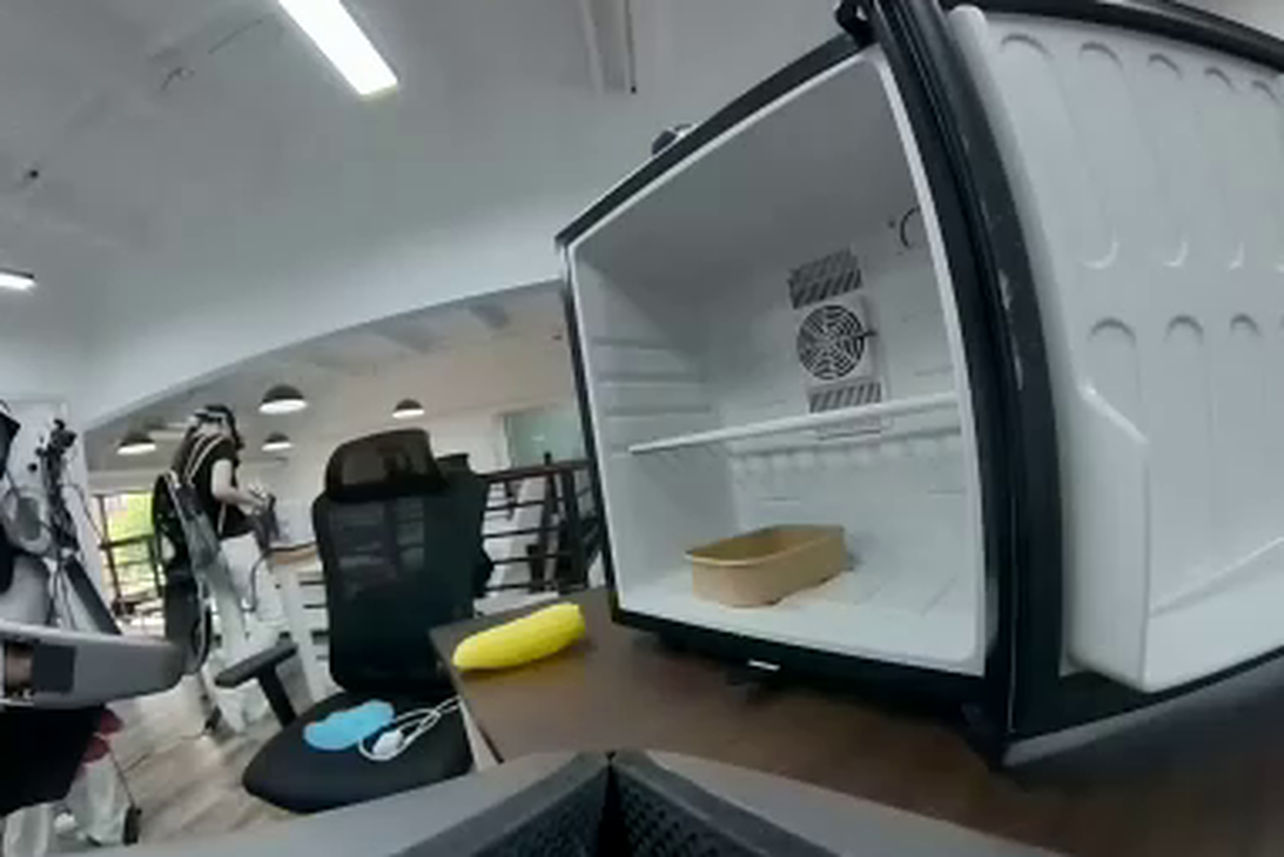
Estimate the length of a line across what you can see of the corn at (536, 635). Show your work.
True span: about 15.7 cm
Edges: (458, 667), (583, 616)
Span in the image = sqrt((583 - 458)^2 + (667 - 616)^2) = 135 px
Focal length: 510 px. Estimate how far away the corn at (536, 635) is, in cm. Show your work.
Distance = focal length * true span / span in the image = 510 * 15.7 / 135 = 59.3 cm
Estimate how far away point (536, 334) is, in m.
4.72
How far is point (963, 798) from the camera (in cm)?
23.4
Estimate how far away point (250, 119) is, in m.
2.47
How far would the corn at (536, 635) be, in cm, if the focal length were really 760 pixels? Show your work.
Distance = focal length * true span / span in the image = 760 * 15.7 / 135 = 88.4 cm
